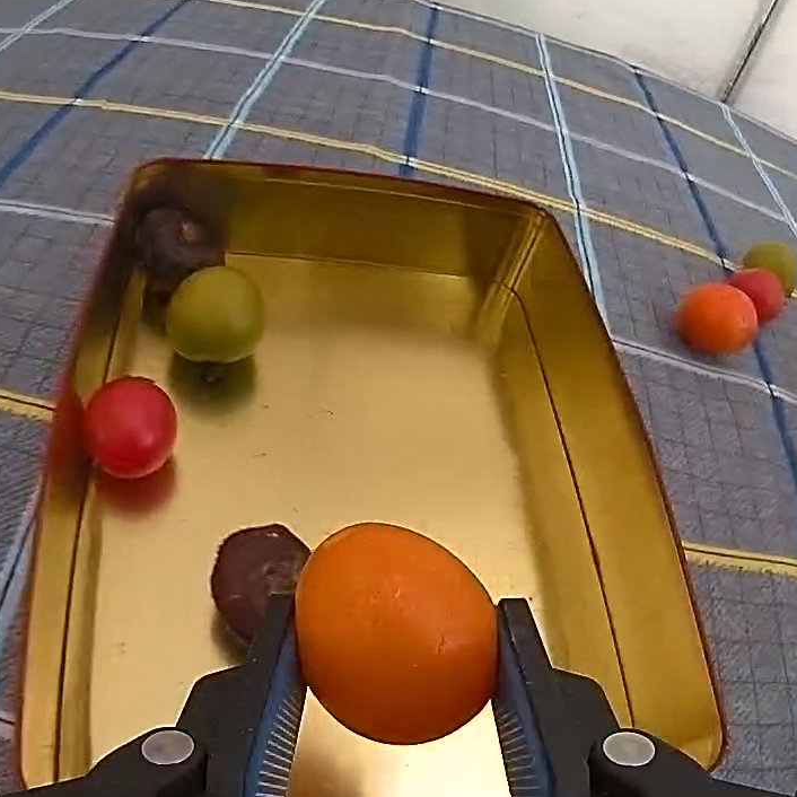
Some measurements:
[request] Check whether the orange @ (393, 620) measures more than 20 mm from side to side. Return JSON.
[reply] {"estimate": true}
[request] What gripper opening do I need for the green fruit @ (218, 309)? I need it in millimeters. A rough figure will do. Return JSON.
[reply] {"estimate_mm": 35}
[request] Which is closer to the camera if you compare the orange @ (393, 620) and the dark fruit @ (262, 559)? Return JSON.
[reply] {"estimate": "orange"}
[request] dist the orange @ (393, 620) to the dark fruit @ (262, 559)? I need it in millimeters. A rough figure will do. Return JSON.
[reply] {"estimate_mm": 90}
